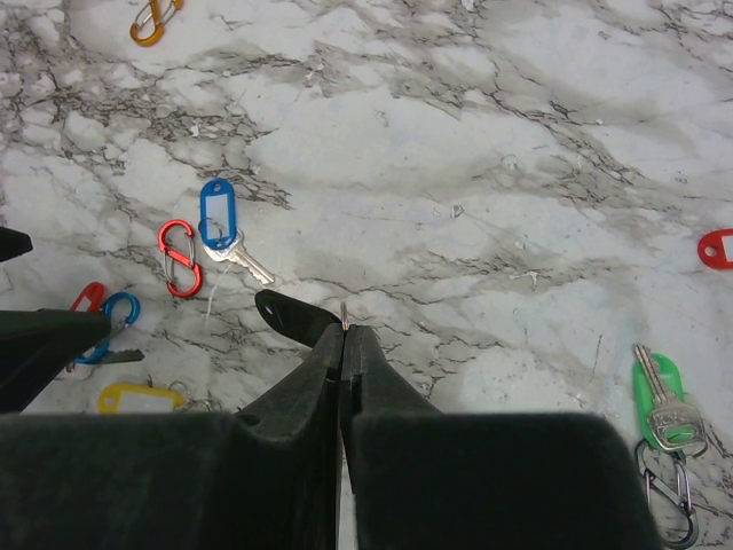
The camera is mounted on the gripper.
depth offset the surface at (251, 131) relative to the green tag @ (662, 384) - 6.8 cm.
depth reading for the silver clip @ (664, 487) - 22.4 cm.
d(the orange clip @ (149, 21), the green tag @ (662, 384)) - 41.2 cm.
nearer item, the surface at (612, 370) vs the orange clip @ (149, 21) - The surface at (612, 370).
